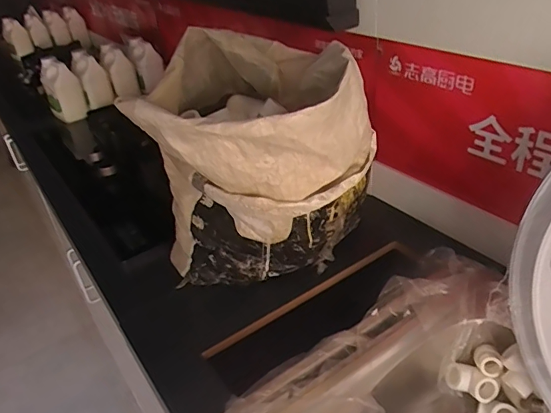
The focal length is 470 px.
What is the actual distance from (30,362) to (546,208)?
6.074ft

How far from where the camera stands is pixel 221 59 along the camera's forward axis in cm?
64.7

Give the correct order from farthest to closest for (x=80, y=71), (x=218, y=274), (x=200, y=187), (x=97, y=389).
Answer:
1. (x=97, y=389)
2. (x=80, y=71)
3. (x=218, y=274)
4. (x=200, y=187)

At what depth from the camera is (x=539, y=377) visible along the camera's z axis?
56.8cm

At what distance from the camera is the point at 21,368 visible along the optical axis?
1.752 meters

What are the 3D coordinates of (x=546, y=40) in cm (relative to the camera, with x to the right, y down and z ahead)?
(39.8, -24.4, 68.9)

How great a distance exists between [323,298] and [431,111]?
1.858 feet

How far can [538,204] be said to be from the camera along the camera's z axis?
502 millimetres

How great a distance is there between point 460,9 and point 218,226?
0.490m

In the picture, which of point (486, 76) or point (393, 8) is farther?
point (393, 8)

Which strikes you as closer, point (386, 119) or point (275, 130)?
point (275, 130)

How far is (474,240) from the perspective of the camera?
772 mm

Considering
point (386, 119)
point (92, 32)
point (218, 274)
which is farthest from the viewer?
point (92, 32)

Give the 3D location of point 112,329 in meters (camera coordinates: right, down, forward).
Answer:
(-0.633, 0.476, 1.813)

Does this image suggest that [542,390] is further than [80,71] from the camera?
No

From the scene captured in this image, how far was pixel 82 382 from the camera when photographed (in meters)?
1.676

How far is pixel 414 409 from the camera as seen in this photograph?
24.51 inches

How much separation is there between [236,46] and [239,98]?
0.263 ft

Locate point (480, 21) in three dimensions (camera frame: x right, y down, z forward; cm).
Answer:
(31.3, -28.2, 71.4)

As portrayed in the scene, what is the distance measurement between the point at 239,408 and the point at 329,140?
0.310 metres

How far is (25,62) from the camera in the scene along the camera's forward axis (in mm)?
1675

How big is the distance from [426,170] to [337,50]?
33.7 centimetres

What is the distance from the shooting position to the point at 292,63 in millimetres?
640
